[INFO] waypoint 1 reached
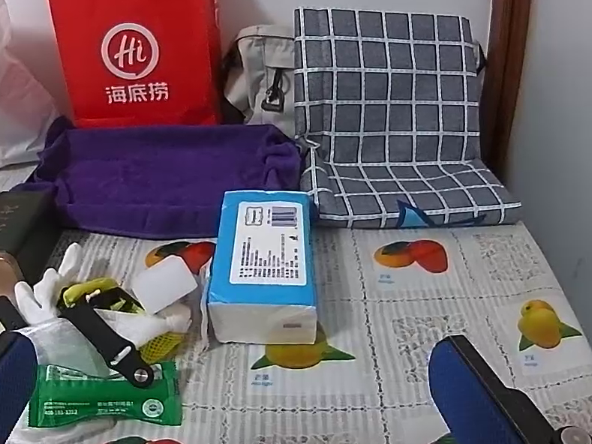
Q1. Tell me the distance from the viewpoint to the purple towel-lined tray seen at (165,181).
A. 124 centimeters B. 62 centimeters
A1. B

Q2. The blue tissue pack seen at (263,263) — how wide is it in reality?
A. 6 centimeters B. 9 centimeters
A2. B

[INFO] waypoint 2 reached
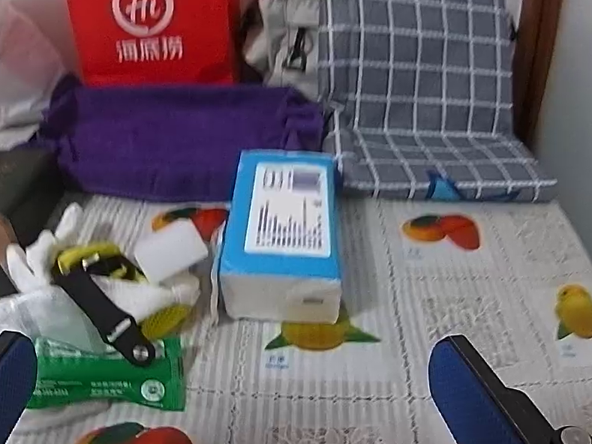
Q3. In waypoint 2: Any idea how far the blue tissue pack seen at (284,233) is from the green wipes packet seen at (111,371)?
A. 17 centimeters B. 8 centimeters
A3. A

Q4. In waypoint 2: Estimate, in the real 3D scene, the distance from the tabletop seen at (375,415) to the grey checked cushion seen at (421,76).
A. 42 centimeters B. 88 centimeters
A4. A

